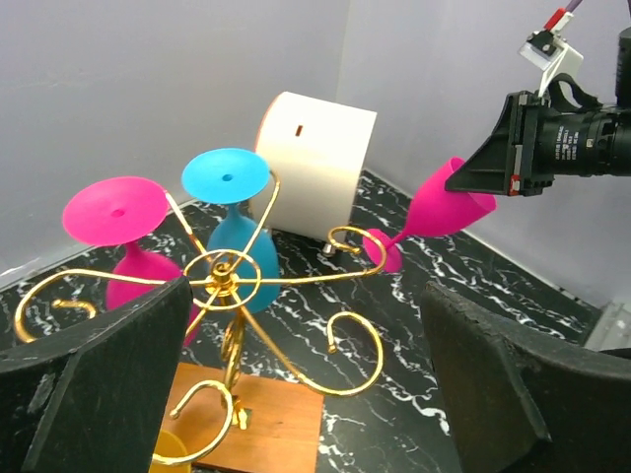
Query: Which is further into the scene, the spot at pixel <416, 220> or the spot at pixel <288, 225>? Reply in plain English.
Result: The spot at pixel <288, 225>, by depth.
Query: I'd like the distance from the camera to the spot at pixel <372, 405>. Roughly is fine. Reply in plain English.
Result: Depth: 544 millimetres.
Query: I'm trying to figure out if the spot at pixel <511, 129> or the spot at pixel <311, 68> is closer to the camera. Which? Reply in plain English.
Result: The spot at pixel <511, 129>, by the look of it.
